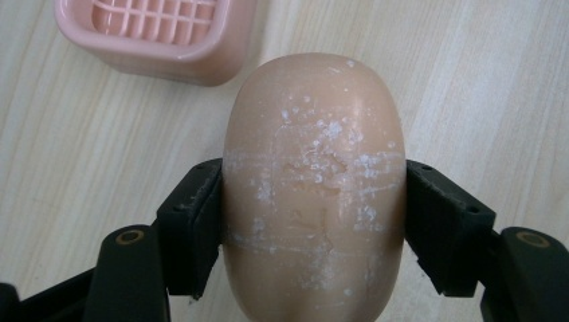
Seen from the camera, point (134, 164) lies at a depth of 16.2 cm.
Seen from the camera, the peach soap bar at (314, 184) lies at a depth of 7.3 cm.
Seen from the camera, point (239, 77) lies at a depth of 15.9 cm.
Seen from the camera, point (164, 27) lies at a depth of 12.9 cm.
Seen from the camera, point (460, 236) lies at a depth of 6.7 cm.
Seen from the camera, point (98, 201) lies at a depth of 16.3 cm.
